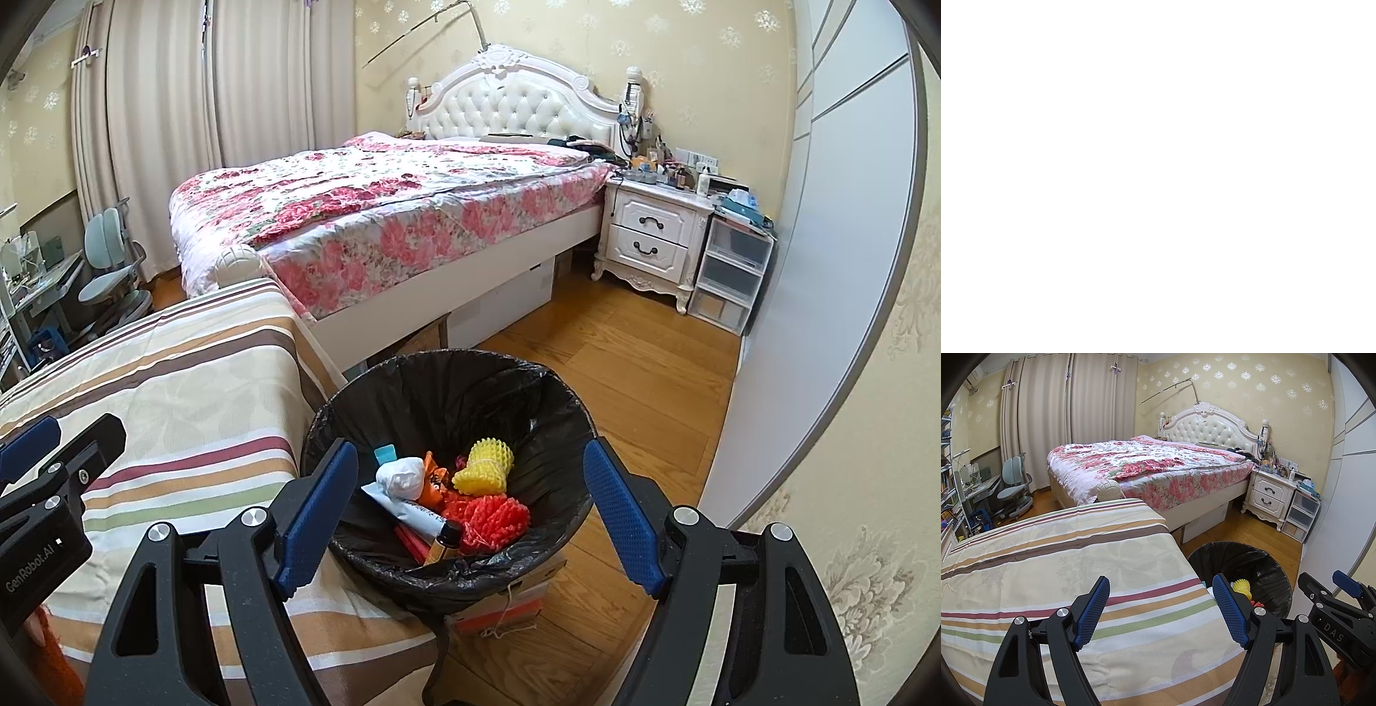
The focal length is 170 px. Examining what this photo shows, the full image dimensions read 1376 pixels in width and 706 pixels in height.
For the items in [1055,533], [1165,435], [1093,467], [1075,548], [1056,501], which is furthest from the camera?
[1165,435]

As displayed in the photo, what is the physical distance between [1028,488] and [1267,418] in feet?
11.832

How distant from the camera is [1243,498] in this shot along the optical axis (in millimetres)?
1843

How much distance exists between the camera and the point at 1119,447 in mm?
1566

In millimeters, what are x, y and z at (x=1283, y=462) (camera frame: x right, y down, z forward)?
(1501, -899, 1497)

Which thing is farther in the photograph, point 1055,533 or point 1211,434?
point 1211,434

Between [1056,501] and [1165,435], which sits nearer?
[1056,501]

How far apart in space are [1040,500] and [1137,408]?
2516mm

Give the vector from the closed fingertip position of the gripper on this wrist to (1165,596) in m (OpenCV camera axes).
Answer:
(0.007, 0.046, 0.084)

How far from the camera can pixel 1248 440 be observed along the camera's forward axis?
65.40 inches

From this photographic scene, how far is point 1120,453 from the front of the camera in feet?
3.750

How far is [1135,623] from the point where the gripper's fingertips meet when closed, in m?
0.089

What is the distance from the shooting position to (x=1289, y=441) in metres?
1.319

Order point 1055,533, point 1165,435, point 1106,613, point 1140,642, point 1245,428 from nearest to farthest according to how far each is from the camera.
point 1140,642 → point 1106,613 → point 1055,533 → point 1245,428 → point 1165,435

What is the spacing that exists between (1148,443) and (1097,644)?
91.04 inches

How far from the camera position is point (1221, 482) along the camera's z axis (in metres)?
1.175

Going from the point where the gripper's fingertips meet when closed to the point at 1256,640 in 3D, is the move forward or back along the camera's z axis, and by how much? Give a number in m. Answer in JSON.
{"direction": "back", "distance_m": 0.079}

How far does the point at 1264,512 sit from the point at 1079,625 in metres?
1.958

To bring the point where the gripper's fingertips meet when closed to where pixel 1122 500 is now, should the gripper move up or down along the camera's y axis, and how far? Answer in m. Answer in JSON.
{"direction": "up", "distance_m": 0.136}

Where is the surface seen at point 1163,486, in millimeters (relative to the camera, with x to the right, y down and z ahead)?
(15, -242, 789)

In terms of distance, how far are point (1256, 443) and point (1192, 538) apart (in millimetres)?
1528

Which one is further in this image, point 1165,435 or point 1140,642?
point 1165,435

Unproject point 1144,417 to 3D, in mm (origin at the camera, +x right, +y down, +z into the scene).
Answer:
(-323, -2429, 2785)

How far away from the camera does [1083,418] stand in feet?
6.756

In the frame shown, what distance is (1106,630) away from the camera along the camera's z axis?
0.165 metres

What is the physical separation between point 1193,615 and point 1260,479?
1.779 meters

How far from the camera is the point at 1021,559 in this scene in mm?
240
